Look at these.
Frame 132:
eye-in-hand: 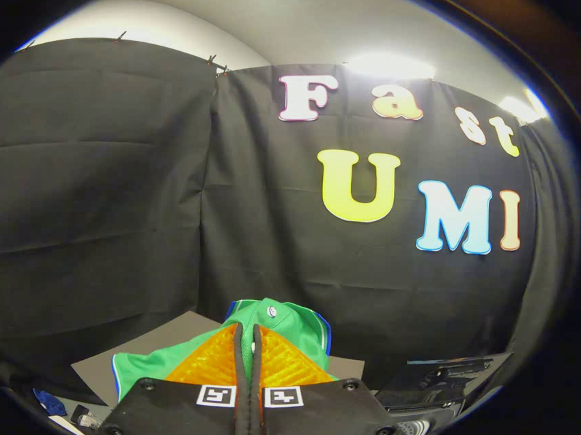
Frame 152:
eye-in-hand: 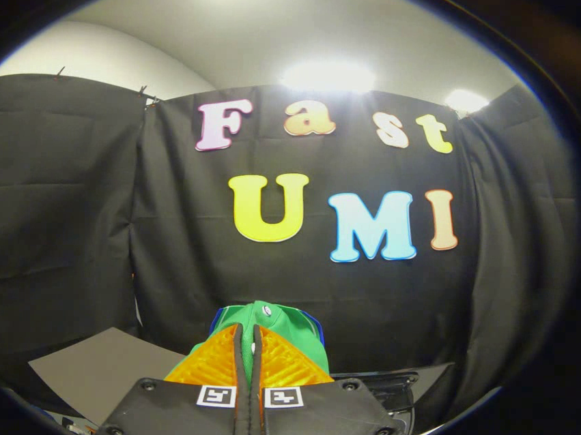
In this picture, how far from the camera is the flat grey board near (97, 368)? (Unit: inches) 7.7
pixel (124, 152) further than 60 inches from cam No.
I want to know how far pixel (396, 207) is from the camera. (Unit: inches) 32.6
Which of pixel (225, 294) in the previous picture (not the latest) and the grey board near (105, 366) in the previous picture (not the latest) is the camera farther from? pixel (225, 294) in the previous picture (not the latest)
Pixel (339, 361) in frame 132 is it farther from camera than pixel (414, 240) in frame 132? No.
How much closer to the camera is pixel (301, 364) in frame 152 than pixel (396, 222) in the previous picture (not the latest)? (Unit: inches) 27.4
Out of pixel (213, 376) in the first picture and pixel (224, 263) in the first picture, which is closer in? pixel (213, 376) in the first picture
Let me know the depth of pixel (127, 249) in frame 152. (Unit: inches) 30.1
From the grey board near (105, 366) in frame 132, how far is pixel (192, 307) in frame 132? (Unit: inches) 27.6
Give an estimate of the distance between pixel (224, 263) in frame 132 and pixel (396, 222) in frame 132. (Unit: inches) 27.7
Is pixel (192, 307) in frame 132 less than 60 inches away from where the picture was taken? Yes.
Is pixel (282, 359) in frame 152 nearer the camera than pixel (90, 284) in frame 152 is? Yes.
